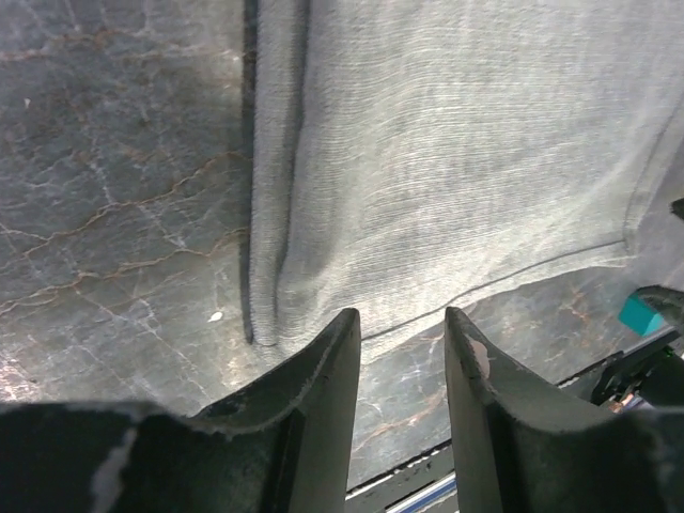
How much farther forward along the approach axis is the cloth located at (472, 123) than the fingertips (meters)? About 0.070 m along the axis.
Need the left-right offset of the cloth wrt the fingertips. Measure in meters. Maybe 0.028 m to the right.
